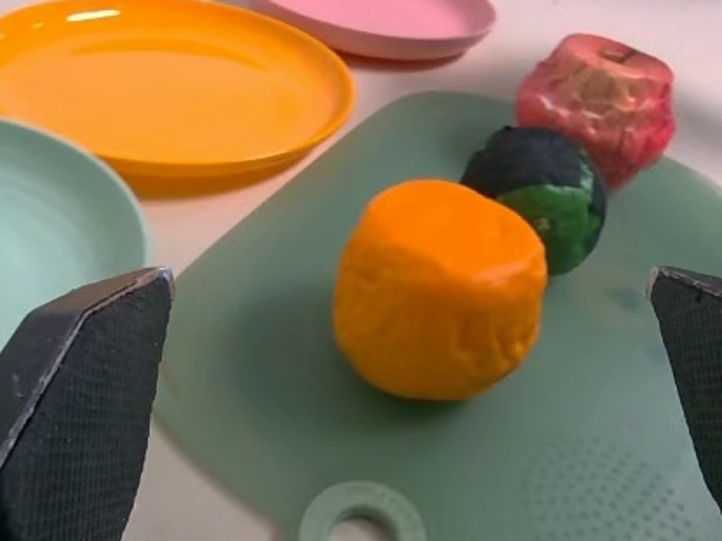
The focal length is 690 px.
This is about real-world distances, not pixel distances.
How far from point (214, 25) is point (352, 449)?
30.6cm

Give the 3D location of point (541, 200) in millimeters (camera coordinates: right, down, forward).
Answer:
(67, -26, 252)

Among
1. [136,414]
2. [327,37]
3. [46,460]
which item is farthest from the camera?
[327,37]

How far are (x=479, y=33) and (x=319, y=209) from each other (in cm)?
23.3

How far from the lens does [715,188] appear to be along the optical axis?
0.39 meters

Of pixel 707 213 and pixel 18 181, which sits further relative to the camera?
pixel 707 213

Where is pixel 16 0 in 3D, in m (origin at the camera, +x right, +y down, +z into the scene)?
(-0.218, -0.171, 0.418)

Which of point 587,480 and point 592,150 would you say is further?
point 592,150

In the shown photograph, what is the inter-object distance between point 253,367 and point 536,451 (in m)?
0.09

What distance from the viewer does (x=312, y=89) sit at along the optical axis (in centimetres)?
38.2

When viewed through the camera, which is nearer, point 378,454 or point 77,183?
point 378,454

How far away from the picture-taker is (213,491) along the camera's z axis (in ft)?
0.62

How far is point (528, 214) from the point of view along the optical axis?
0.25 meters

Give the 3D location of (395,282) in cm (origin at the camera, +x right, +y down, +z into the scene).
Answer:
(1.0, 0.3, 19.6)

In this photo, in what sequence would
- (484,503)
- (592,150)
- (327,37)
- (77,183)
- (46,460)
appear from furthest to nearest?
(327,37), (592,150), (77,183), (484,503), (46,460)

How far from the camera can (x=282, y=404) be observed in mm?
216

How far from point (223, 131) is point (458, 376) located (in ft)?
0.63

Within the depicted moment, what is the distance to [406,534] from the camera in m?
0.19

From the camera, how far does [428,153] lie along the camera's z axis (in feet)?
1.17

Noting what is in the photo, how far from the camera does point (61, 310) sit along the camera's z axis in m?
0.07

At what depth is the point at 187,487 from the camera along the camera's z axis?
0.19 m

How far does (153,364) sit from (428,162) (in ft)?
0.90

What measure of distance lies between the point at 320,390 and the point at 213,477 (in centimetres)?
4.6
